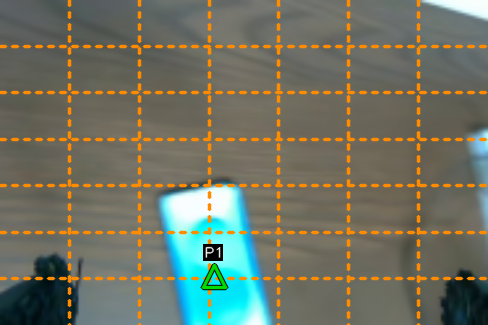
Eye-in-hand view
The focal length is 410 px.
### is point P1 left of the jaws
yes

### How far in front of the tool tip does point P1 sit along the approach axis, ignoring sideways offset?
roughly 0.209 meters

